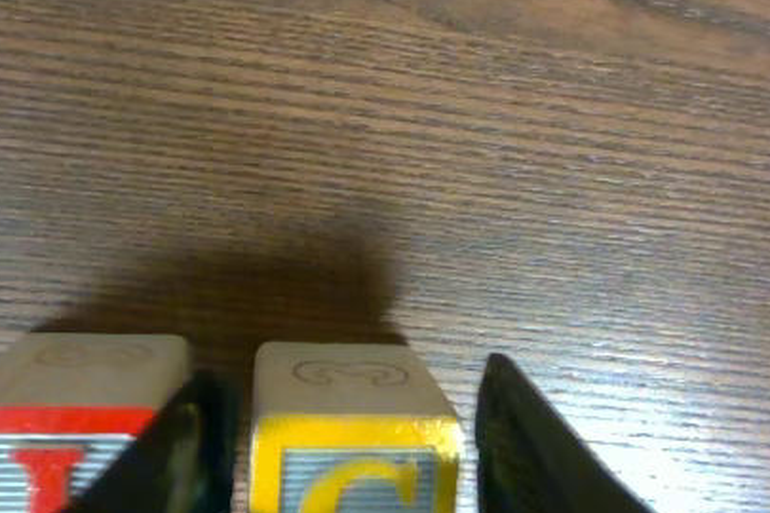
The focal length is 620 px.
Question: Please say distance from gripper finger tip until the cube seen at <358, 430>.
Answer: Looks like 16 millimeters.

